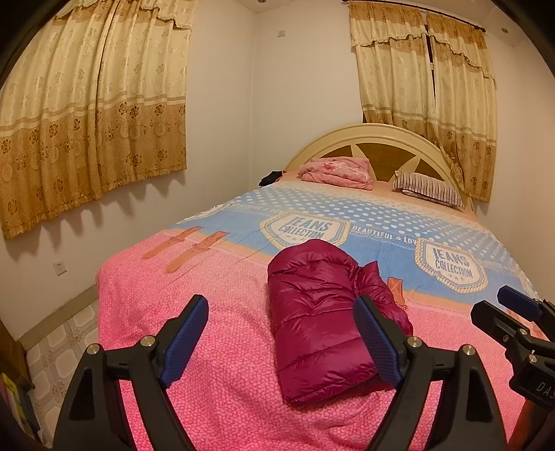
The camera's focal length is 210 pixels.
**Question:** How far is pixel [420, 252] from me, looking through this camera?
**Answer:** 25.1in

**Question:** Estimate depth: pixel [407, 356].
**Answer:** 2.5in

**Question:** need distance pixel [420, 252] to pixel [334, 340]
**Answer:** 22.5in

**Question:** When you look at this picture and think about how far things are from the camera, which would you say is nearer, pixel [337, 59] or pixel [325, 313]?
**Answer:** pixel [325, 313]

**Question:** Pixel [214, 165] is how far from the camera?
**Answer:** 72.8in

**Question:** Give the depth of pixel [158, 226] relative to the camera.
**Answer:** 58.6in

**Question:** I want to know how far pixel [158, 226] is from pixel [407, 356].
**Answer:** 68.6in

**Question:** Could you estimate how far pixel [334, 340] is from the camera?
**Answer:** 10.2in

